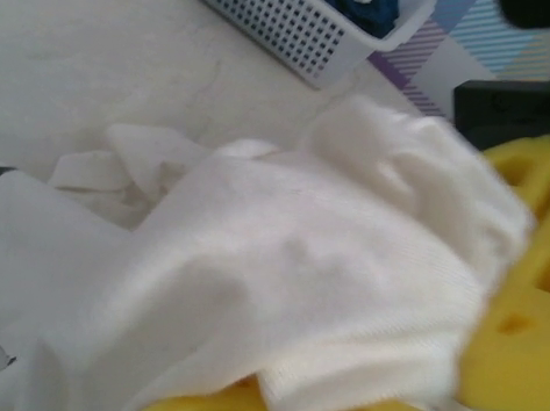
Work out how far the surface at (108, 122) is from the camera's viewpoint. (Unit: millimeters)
396
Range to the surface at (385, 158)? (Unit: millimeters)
89
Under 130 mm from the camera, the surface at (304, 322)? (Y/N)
Y.
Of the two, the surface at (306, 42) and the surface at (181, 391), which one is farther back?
surface at (306, 42)
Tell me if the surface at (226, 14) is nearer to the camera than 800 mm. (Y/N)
Y.
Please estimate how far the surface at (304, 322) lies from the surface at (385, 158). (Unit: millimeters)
37
